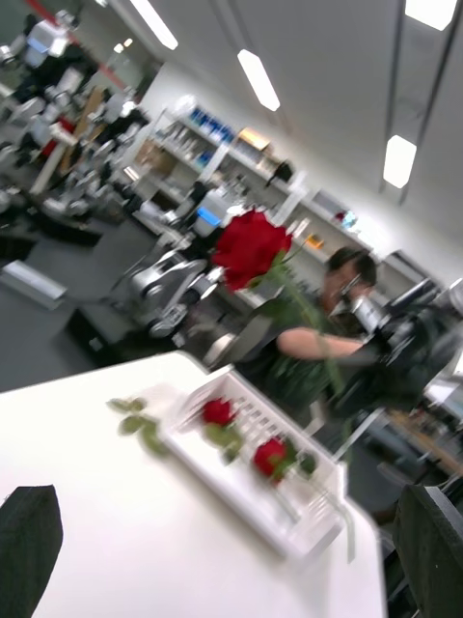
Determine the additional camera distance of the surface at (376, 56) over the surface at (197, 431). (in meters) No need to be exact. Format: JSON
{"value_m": 2.2}
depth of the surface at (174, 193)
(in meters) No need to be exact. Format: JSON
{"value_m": 6.4}
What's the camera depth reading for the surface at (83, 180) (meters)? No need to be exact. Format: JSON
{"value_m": 3.7}
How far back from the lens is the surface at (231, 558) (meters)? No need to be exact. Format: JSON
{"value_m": 0.6}
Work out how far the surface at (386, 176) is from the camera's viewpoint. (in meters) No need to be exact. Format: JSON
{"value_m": 5.1}
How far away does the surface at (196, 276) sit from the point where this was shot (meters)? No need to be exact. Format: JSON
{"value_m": 2.3}
